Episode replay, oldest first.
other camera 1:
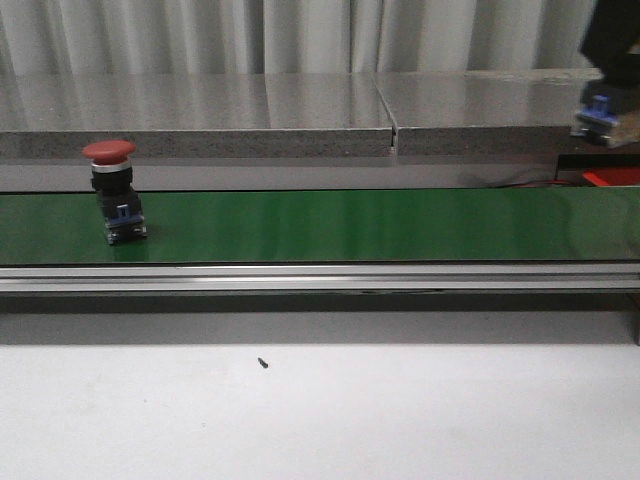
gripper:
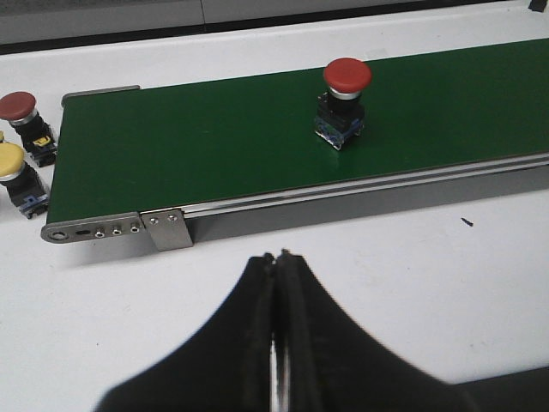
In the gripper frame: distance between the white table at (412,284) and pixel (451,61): 0.247 meters.
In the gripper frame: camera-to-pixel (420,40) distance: 0.602 meters.
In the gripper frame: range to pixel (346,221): 0.437 meters.
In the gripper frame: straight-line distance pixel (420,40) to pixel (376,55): 0.074 meters.
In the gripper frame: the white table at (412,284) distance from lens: 0.399 meters.
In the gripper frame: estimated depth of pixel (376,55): 0.584 meters.
